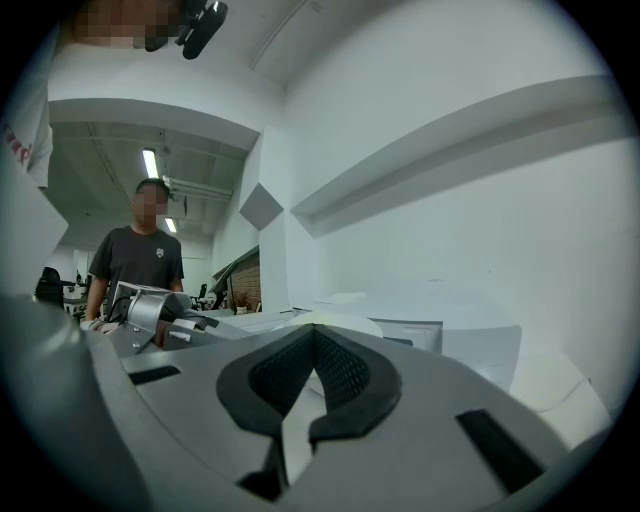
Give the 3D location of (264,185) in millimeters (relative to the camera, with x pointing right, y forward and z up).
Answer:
(-287, 766, 351)

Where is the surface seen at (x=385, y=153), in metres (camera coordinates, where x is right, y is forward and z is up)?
(0.235, 0.444, 0.331)

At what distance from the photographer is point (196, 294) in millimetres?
3520

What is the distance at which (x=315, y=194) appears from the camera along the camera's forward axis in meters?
0.691

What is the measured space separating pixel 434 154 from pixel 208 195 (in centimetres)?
337.4

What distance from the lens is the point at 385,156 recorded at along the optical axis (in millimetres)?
459

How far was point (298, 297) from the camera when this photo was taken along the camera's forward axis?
0.751m

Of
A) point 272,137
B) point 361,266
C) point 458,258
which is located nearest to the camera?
point 458,258

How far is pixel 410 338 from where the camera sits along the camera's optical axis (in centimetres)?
18.6

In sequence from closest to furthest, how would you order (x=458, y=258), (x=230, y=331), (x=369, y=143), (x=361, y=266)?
(x=230, y=331) → (x=458, y=258) → (x=369, y=143) → (x=361, y=266)

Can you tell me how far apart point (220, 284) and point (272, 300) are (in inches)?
19.72

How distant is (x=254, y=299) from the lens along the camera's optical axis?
1695 mm

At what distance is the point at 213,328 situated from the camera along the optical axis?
0.402 ft

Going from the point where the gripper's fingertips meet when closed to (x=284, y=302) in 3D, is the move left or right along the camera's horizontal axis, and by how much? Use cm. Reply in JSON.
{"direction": "left", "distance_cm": 16.1}

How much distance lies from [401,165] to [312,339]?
658 millimetres

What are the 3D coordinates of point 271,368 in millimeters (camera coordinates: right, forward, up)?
(-23, 62, -59)

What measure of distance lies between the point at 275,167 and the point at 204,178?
8.589ft

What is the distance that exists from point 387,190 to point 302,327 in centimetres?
63.4

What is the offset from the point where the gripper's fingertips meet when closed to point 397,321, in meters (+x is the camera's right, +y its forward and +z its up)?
(0.131, 0.098, -0.058)

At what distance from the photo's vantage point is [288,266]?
755 millimetres

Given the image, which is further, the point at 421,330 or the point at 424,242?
the point at 424,242

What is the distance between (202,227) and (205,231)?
0.153 m

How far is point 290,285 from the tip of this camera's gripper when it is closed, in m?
0.657

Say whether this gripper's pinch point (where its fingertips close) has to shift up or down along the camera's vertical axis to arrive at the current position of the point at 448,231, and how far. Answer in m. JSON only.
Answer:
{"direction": "up", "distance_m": 0.112}

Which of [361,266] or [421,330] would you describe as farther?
[361,266]

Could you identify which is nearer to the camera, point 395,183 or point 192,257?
point 395,183

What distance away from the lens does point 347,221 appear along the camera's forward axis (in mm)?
722
